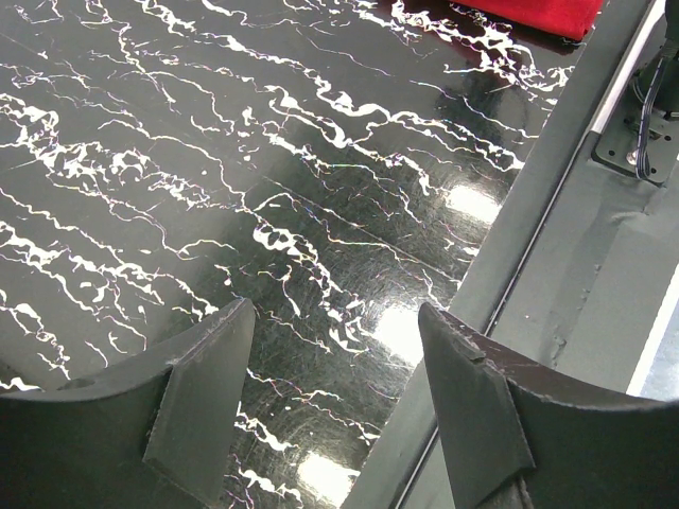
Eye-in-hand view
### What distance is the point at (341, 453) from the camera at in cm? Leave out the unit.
36

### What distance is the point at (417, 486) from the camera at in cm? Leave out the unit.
34

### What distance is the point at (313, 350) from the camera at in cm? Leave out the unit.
38

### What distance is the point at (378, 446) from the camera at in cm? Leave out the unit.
36

